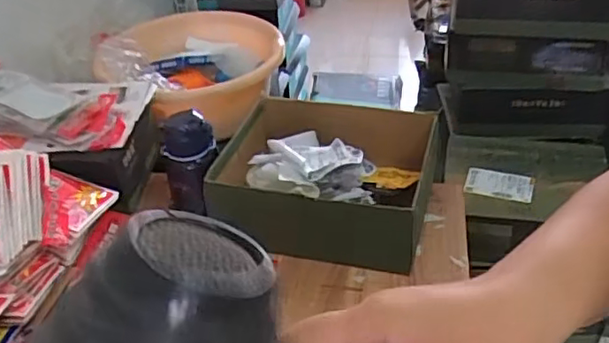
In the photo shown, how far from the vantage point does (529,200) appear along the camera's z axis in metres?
1.20

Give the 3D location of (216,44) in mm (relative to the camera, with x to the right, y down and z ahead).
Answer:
(-213, -311, 1513)

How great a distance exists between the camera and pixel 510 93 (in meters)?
1.33

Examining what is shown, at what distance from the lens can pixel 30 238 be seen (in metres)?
0.83

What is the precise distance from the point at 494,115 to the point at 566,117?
6.03 inches

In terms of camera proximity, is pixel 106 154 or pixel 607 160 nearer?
pixel 106 154

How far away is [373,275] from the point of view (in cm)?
92.3

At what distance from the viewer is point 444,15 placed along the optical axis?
1742 mm

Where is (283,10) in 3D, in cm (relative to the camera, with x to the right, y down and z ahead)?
(-7.1, -54.8, 209.1)

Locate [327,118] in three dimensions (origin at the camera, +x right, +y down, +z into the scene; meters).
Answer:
(0.041, -0.093, 1.080)

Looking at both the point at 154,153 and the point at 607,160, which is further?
the point at 607,160

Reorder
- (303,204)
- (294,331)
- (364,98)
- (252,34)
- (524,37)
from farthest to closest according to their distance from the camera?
(364,98), (252,34), (524,37), (303,204), (294,331)

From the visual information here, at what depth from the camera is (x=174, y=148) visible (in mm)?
951

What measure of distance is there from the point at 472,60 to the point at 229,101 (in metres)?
0.52

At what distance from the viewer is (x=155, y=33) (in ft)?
4.77

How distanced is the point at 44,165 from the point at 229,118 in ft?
1.70

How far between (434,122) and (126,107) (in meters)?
0.54

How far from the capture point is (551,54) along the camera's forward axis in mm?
1251

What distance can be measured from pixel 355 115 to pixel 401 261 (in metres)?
0.29

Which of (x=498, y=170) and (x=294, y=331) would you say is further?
(x=498, y=170)

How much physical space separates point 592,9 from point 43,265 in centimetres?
107.5

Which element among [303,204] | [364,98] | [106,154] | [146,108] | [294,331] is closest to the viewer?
[294,331]

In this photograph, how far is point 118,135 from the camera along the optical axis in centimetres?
100.9
